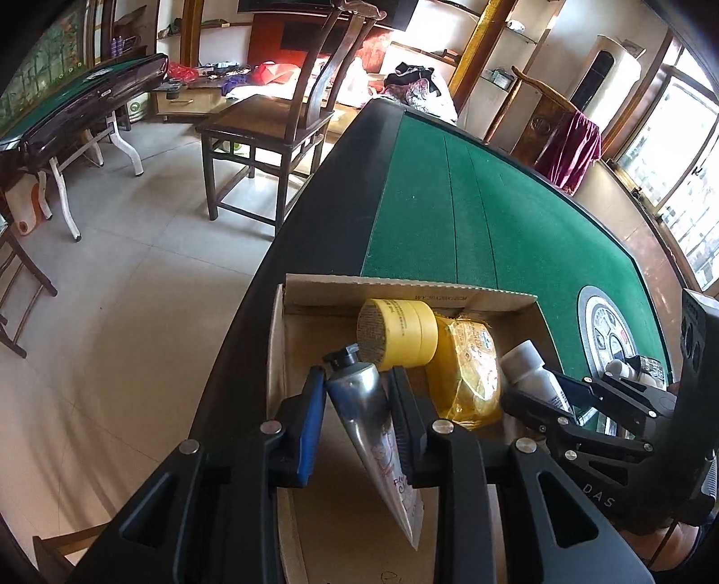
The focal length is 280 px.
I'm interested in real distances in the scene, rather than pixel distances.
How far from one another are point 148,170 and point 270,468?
188.9 cm

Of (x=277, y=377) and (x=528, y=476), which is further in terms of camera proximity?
(x=277, y=377)

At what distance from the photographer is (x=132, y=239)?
3.111ft

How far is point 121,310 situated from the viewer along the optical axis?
794 millimetres

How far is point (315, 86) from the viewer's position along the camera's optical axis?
68.7 centimetres

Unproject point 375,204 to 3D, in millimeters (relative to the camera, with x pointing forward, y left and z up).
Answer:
(258, -16, 96)

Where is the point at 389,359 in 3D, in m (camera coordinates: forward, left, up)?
(0.136, -0.016, -0.028)

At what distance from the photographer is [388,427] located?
104 mm

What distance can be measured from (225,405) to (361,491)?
0.089 meters

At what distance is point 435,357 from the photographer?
0.151 meters

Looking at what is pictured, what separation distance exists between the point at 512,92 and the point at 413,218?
1.142 metres

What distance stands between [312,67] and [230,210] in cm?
80.6

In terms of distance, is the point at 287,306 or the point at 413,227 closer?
the point at 287,306

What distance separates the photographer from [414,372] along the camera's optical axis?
0.521ft

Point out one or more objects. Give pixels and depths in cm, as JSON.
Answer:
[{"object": "hand cream tube", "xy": [364, 404], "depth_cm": 10.3}]

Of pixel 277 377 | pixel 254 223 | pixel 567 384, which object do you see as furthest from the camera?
pixel 254 223

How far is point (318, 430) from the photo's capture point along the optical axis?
8.7cm

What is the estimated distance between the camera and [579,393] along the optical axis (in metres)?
0.139
